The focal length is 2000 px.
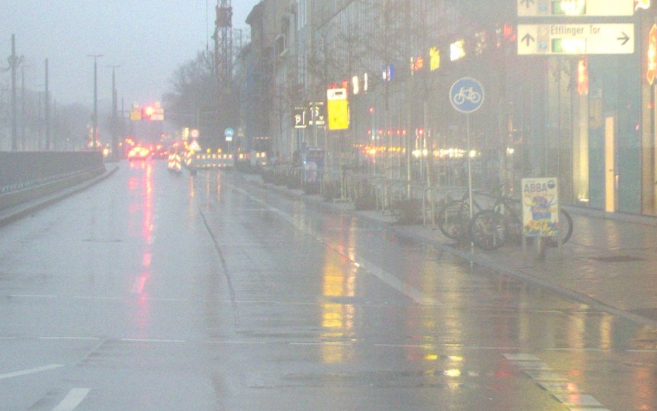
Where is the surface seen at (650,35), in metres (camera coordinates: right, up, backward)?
(4.83, 2.53, -29.88)

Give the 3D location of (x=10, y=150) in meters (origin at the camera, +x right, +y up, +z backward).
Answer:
(-7.23, 1.24, -45.70)

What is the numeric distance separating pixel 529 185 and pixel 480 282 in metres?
1.64

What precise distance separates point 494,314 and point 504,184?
5.27m

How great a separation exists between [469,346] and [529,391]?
479 cm

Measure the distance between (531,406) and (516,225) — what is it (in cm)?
448

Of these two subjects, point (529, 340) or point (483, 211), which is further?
point (483, 211)

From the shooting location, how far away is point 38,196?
51194 mm

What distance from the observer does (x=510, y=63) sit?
35.1 m

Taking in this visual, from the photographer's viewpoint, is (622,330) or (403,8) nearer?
(403,8)

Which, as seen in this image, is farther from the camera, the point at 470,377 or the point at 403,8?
the point at 470,377

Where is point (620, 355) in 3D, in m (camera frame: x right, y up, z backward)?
(9.35, -4.76, -64.07)

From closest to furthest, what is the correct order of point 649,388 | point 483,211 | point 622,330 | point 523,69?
point 649,388 → point 523,69 → point 483,211 → point 622,330

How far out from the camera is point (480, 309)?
3004 centimetres

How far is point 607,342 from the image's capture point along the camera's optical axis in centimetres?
6399

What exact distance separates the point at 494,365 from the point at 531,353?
484 cm

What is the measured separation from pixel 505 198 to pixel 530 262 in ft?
3.36

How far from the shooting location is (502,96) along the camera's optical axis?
1353 inches

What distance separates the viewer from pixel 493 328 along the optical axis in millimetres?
29921

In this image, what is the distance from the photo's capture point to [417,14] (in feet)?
98.9

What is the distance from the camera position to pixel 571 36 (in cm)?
2984

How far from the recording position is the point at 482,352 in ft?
114

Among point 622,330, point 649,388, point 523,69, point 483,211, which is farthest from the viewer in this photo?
point 622,330
